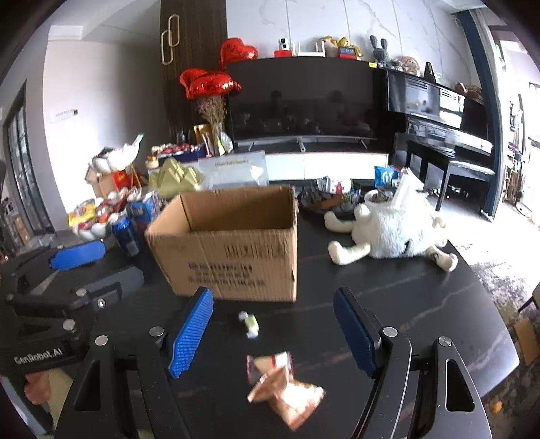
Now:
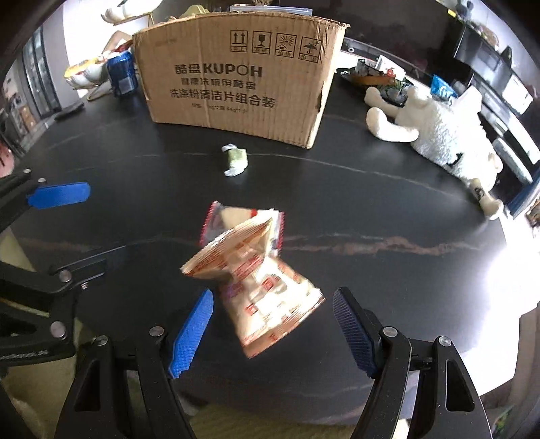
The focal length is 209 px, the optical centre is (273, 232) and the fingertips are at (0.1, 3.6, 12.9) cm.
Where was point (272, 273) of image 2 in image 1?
[293, 388]
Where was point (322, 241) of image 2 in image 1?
[316, 360]
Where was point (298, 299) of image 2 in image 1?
[310, 396]
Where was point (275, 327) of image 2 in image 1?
[302, 412]
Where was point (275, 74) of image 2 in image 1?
[260, 268]
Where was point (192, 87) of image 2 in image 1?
[204, 277]
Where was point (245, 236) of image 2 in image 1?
[274, 375]
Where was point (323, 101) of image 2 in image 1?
[294, 275]
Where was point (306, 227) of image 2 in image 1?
[304, 355]
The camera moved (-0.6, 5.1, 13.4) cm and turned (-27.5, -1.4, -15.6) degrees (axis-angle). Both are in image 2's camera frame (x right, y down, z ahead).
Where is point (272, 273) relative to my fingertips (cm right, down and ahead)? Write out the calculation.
In image 1: (293, 388)
Lens distortion: too large to triangulate
Depth by eye ≈ 12.0 cm
Right of the camera = (x - centre x) * depth / focal length = (272 - 273) * 12.0 / 209 = -0.1 cm
Down from the camera = (y - centre y) * depth / focal length = (273 - 232) * 12.0 / 209 = 2.4 cm
Offset = (right, down, depth) - fingertips = (-0.1, 2.4, 12.0) - (0.1, 3.6, 12.9) = (-0.2, -1.2, -0.9) cm
Is that point where the fingertips would close? maybe
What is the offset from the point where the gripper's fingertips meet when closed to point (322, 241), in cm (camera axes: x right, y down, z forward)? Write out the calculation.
In image 1: (316, 360)
Lens distortion: large, but it has little effect on this depth
Corrected for the turn = (316, 360) rotated by (27.5, 1.4, 15.6) degrees = (296, 254)
Disparity in x = 296 - 322 = -26 px
Pixels from centre = 296 - 273 = 23 px
Depth = (focal length * move right - pixels from centre * move ahead) / disparity = (209 * (-0.6) - 23 * 13.4) / (-26) = (-125.4 - 308.2) / (-26) = -433.6 / (-26) = 16.7 cm
Right of the camera = (x - centre x) * depth / focal length = (322 - 273) * 16.7 / 209 = 3.9 cm
Down from the camera = (y - centre y) * depth / focal length = (241 - 232) * 16.7 / 209 = 0.7 cm
Offset = (right, down, depth) - fingertips = (3.9, 0.7, 16.7) - (0.1, 3.6, 12.9) = (3.8, -2.9, 3.8) cm
Is that point where the fingertips would close? no
